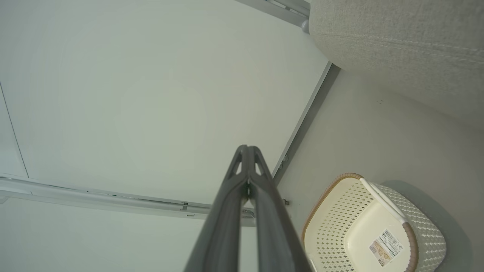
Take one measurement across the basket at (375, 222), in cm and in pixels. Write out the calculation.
Physical size ≈ 27.5 cm
Edge pixels: (305, 222), (432, 222)
Apparent size = 432 - 305 = 127 px
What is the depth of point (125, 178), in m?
0.912
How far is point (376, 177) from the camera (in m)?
0.517
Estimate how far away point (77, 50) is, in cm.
60.8
